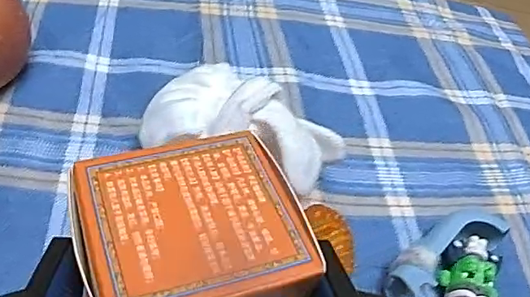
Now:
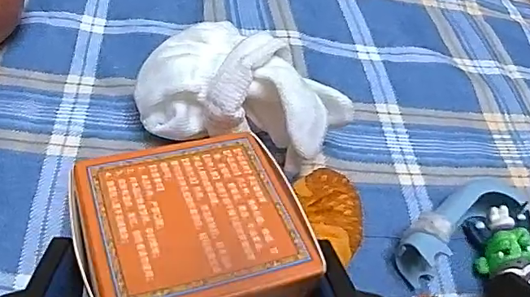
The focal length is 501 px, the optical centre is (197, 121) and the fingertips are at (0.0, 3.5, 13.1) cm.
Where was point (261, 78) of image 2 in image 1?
[258, 121]
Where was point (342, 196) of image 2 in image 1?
[335, 232]
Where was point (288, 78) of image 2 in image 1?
[283, 120]
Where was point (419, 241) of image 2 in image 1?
[405, 272]
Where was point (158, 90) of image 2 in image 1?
[161, 133]
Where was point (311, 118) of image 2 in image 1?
[305, 157]
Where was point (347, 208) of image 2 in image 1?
[339, 243]
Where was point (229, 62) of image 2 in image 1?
[229, 106]
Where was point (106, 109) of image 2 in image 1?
[111, 148]
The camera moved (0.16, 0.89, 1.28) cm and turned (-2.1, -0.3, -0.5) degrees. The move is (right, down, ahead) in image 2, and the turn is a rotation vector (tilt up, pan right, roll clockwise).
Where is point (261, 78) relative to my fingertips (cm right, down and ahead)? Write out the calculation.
Same point in image 1: (258, 121)
Lens distortion: small
Corrected for the turn = (258, 121) rotated by (2.1, 0.3, 0.5) degrees = (261, 103)
Parallax in y = 103 − 78 = 25 px
Pixels from centre = 103 − 121 = -18 px
Depth = (focal length × move down − pixels from centre × move ahead) / parallax = (501 × 0.89 − (-18) × 1.28) / 25 = (445.89 − (-23.04)) / 25 = 468.93 / 25 = 18.8 cm
Right of the camera = (x − centre x) × depth / focal length = (261 − 197) × 18.8 / 501 = 2.4 cm
Down from the camera = (y − centre y) × depth / focal length = (78 − 121) × 18.8 / 501 = -1.6 cm
Offset = (right, down, depth) − fingertips = (2.4, -1.6, 18.8) − (0.0, 3.5, 13.1) = (2.4, -5.1, 5.7) cm
Between the fingers? no
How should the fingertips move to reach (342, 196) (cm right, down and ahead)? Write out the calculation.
Same point in image 1: (335, 232)
Lens distortion: too large to triangulate
Depth ≈ 16.6 cm
Right of the camera ≈ 5.0 cm
Down from the camera ≈ 2.6 cm
Offset = (right, down, depth) − fingertips = (5.0, 2.6, 16.6) − (0.0, 3.5, 13.1) = (5.0, -0.9, 3.5) cm
Between the fingers? no
